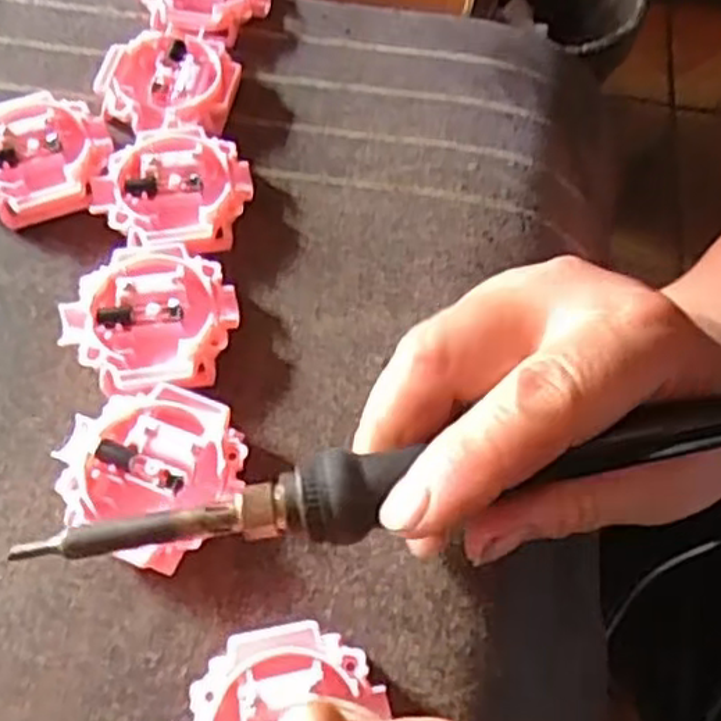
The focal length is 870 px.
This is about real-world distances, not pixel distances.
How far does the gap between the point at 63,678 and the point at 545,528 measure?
137 mm

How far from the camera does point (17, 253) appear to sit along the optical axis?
1.011 feet

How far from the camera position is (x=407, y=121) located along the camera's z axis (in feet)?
1.121

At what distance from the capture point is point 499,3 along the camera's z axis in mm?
1098

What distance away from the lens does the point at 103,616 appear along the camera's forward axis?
0.251 metres

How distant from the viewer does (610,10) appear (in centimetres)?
109.6

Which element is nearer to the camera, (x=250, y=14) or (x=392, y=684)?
(x=392, y=684)

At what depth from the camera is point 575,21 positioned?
1.123 meters

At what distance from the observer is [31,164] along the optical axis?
0.313 meters

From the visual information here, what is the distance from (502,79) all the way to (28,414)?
227mm

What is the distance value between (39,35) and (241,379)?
18.7cm

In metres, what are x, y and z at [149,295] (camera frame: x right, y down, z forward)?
(-0.069, -0.022, 0.285)

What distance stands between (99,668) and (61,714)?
0.55 inches

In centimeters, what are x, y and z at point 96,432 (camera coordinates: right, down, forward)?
(-7.9, 2.1, 26.3)

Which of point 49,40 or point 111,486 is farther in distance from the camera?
point 49,40

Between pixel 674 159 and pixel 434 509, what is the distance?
1240 millimetres

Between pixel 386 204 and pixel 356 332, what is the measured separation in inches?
2.21

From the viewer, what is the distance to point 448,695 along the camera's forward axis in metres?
0.245

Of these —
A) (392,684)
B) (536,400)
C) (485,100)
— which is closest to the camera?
(536,400)

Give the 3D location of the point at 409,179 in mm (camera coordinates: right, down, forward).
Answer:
(19, -69, 327)

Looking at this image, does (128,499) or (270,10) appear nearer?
(128,499)

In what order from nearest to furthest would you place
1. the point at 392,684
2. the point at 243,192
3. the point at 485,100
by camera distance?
the point at 392,684 < the point at 243,192 < the point at 485,100

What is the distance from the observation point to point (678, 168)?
1303 millimetres
